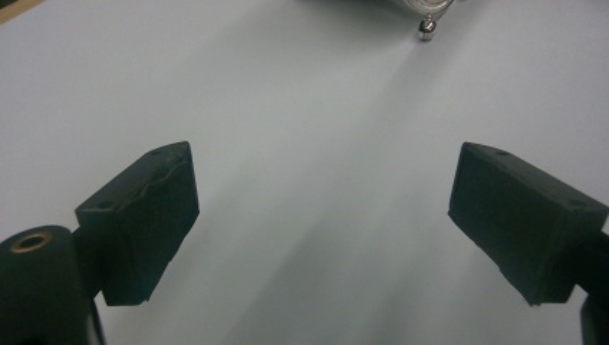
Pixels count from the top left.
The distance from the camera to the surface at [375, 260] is 12cm.
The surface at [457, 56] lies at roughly 19cm from the camera.
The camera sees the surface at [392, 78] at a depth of 18cm.
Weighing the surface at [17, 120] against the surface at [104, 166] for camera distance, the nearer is the surface at [104, 166].
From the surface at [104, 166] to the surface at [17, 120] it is 9cm.
